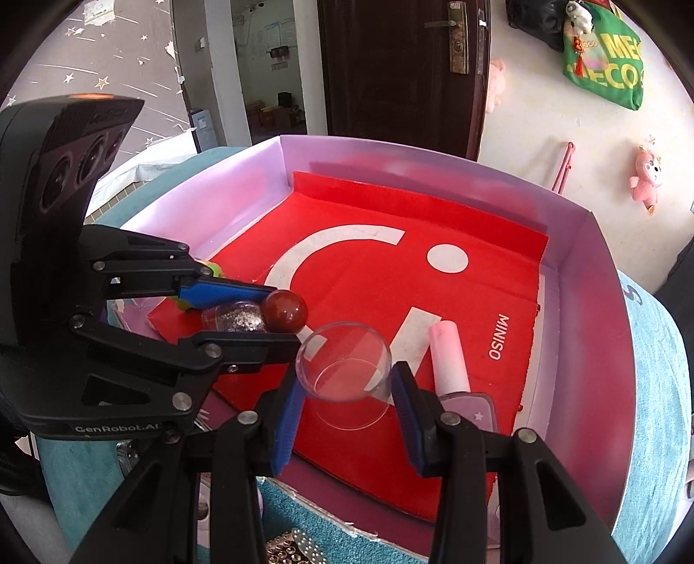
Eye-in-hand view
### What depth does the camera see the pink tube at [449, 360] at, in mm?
121 mm

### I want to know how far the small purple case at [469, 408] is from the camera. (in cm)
10 cm

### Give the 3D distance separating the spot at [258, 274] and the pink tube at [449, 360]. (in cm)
15 cm

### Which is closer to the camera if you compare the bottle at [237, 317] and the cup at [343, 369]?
the cup

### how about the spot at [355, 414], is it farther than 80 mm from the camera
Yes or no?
yes

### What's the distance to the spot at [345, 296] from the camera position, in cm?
17 cm

